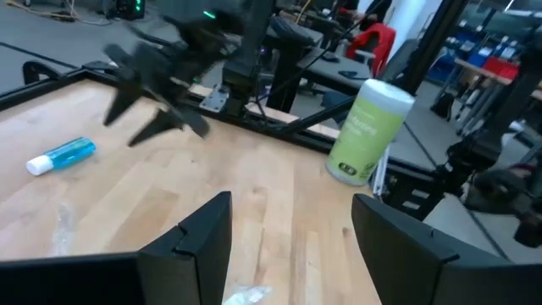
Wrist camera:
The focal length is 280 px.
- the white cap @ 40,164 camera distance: 38.3 centimetres
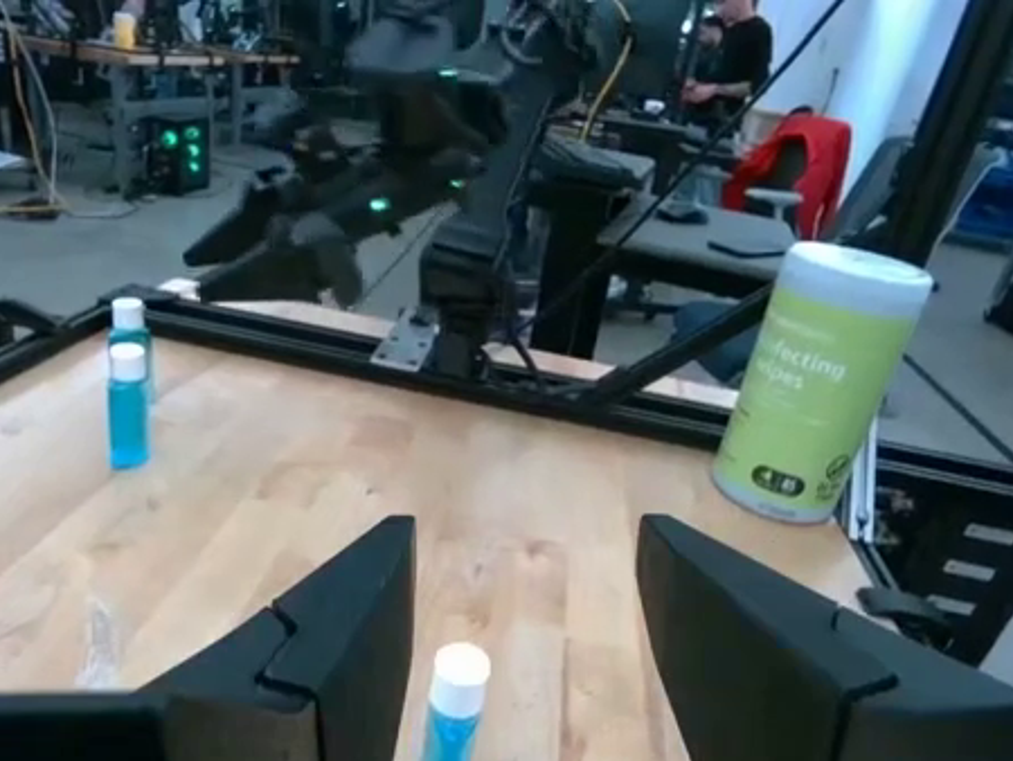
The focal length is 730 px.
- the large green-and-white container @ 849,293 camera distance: 53.2 centimetres
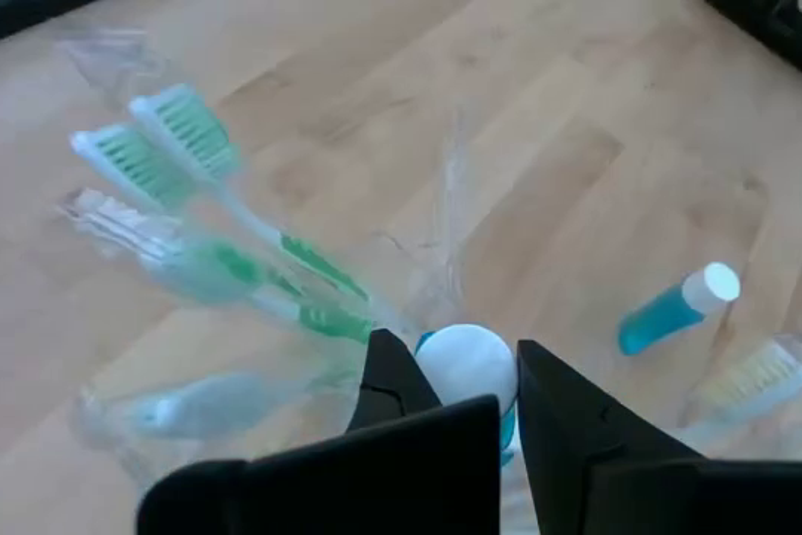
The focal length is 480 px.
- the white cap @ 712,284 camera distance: 26.2 centimetres
